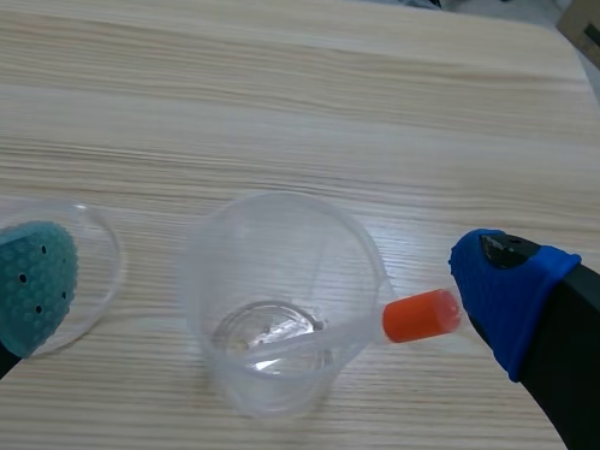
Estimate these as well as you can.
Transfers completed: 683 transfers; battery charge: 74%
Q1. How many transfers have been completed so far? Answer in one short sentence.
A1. 683 transfers have been completed.

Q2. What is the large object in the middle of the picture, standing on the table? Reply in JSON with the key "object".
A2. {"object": "clear cup"}

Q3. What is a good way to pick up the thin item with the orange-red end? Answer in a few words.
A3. Gently, by its orange-red end

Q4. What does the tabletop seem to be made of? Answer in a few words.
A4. Wood or wood-look laminate

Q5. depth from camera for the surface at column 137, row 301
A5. It's 25.9 centimetres away.

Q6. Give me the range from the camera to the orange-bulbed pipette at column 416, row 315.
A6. The orange-bulbed pipette at column 416, row 315 sits about 14.0 centimetres away.

